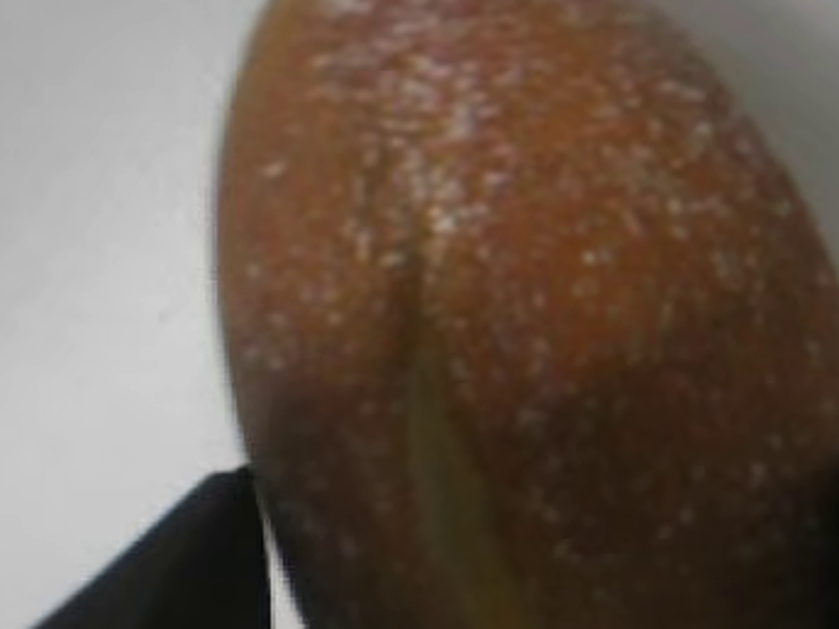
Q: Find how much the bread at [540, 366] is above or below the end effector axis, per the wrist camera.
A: Shift 2.5cm up to line up.
